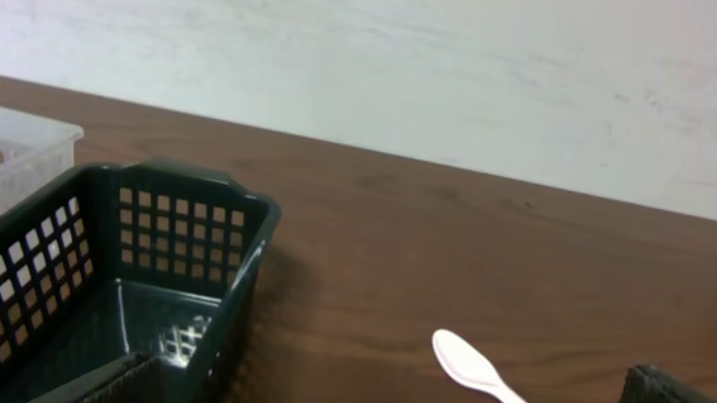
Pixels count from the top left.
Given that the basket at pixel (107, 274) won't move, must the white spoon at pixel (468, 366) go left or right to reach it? left
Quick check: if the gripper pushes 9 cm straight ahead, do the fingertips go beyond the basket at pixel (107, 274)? no
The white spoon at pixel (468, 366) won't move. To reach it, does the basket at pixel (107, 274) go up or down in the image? down
